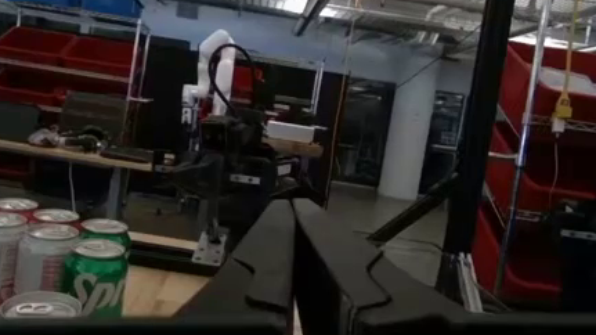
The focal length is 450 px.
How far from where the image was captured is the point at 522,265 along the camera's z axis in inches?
69.51

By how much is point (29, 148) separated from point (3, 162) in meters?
1.152

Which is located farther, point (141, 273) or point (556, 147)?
point (556, 147)

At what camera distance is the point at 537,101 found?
1.694m

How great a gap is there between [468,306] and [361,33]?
13.047 ft

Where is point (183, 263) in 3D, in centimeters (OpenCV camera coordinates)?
(-20.0, 16.6, 76.4)

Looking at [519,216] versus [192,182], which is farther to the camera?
[519,216]

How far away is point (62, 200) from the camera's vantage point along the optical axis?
2.903m

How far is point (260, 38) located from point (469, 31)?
6.365 feet

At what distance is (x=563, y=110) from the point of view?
1638 millimetres

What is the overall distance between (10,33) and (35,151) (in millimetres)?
1524

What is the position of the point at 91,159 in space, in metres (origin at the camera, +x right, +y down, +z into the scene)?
(-1.140, -0.040, 2.358)

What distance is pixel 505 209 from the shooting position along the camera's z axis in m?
1.727

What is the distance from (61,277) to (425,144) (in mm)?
4326

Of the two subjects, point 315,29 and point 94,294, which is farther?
point 315,29

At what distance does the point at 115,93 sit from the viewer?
3330 mm

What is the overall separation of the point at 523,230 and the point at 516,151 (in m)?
0.294

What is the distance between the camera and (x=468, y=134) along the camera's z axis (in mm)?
790

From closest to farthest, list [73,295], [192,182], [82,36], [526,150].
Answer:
[73,295] → [192,182] → [526,150] → [82,36]

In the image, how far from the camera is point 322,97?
13.783 ft

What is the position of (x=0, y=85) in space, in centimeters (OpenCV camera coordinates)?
(-232.9, -64.0, 321.6)

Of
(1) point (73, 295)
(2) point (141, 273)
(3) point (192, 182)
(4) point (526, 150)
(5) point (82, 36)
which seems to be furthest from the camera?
(5) point (82, 36)

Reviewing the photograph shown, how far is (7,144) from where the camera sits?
91.32 inches
